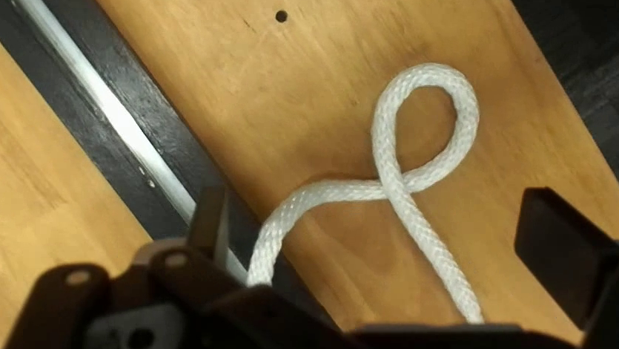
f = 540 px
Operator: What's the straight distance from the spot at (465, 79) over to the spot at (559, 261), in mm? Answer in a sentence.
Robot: The distance from the spot at (465, 79) to the spot at (559, 261) is 291 mm.
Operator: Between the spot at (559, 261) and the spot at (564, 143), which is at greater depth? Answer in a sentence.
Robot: Of the pair the spot at (559, 261) and the spot at (564, 143), the one farther out is the spot at (564, 143).
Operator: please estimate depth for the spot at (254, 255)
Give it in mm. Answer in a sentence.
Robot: The distance between the lens and the spot at (254, 255) is 373 mm.
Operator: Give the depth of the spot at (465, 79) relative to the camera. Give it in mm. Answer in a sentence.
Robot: The z-distance from the camera to the spot at (465, 79) is 414 mm.
